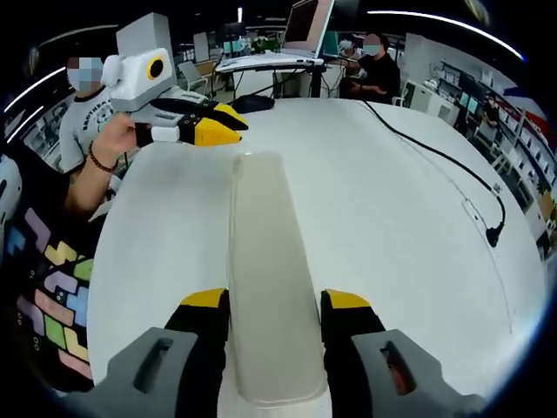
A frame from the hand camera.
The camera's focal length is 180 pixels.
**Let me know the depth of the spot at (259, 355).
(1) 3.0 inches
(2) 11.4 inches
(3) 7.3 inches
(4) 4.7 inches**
(1)

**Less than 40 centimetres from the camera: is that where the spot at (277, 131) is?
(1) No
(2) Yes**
(2)

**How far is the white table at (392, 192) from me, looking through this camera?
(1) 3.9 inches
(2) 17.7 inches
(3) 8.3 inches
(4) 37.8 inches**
(3)

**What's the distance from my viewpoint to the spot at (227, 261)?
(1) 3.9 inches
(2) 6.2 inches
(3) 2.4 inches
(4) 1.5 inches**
(2)

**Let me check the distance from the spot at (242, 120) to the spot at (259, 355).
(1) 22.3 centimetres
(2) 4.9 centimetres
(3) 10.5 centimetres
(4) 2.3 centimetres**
(1)

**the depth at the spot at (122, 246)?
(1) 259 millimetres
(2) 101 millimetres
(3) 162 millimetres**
(3)

